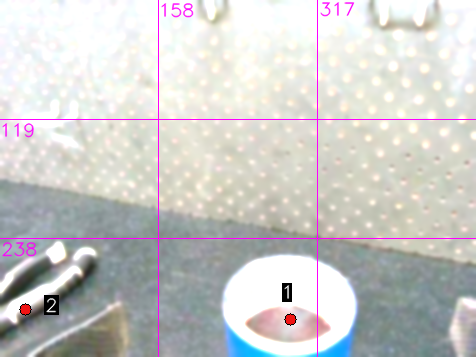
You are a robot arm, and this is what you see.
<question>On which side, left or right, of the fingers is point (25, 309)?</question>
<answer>My answer: left.</answer>
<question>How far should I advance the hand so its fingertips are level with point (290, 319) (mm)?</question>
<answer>134 mm from the fingertips.</answer>
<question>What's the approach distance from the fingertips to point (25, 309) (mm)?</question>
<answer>130 mm in the pointing direction.</answer>
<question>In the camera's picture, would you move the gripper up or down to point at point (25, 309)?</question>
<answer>Down, as the camera sees it.</answer>
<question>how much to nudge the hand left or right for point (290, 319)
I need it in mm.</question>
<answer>Close to 3 mm to the left.</answer>
